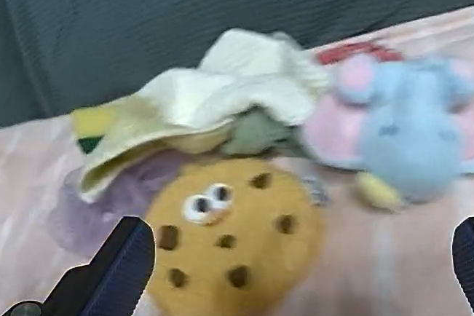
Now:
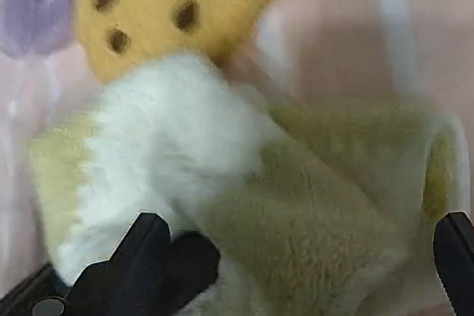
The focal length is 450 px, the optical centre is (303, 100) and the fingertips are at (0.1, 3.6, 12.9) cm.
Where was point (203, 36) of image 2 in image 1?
[250, 295]
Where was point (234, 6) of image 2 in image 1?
[277, 280]
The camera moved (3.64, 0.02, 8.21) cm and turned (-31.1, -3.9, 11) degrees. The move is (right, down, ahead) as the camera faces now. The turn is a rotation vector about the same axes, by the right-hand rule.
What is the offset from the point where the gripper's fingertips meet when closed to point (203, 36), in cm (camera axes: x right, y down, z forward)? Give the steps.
In image 1: (250, 295)
Lens distortion: large, but it mostly cancels out here
With the camera's turn undone = (250, 295) rotated by (31.1, 3.9, -11) degrees = (297, 44)
Disparity in x = 297 − 203 = 94 px
Pixels from centre = 297 − 303 = -6 px
Depth = (focal length × move right − pixels from centre × move ahead) ÷ disparity = (450 × 3.64 − (-6) × 8.21) ÷ 94 = (1638 − (-49.26)) ÷ 94 = 1687.26 ÷ 94 = 17.9 cm
Right of the camera = (x − centre x) × depth ÷ focal length = (203 − 303) × 17.9 ÷ 450 = -4.0 cm
Down from the camera = (y − centre y) × depth ÷ focal length = (36 − 100) × 17.9 ÷ 450 = -2.5 cm
From the fingertips = (right, down, depth) − fingertips = (-4.0, -2.5, 17.9) − (0.1, 3.6, 12.9) = (-4.1, -6.1, 5.0) cm
Between the fingers? no
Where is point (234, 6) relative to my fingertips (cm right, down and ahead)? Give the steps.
In image 1: (277, 280)
Lens distortion: large, but it mostly cancels out here
With the camera's turn undone = (277, 280) rotated by (31.1, 3.9, -11) degrees = (319, 26)
Disparity in x = 319 − 234 = 85 px
Pixels from centre = 319 − 303 = 16 px
Depth = (focal length × move right − pixels from centre × move ahead) ÷ disparity = (450 × 3.64 − 16 × 8.21) ÷ 85 = (1638 − 131.36) ÷ 85 = 1506.64 ÷ 85 = 17.7 cm
Right of the camera = (x − centre x) × depth ÷ focal length = (234 − 303) × 17.7 ÷ 450 = -2.7 cm
Down from the camera = (y − centre y) × depth ÷ focal length = (6 − 100) × 17.7 ÷ 450 = -3.7 cm
From the fingertips = (right, down, depth) − fingertips = (-2.7, -3.7, 17.7) − (0.1, 3.6, 12.9) = (-2.8, -7.3, 4.8) cm
Between the fingers? no
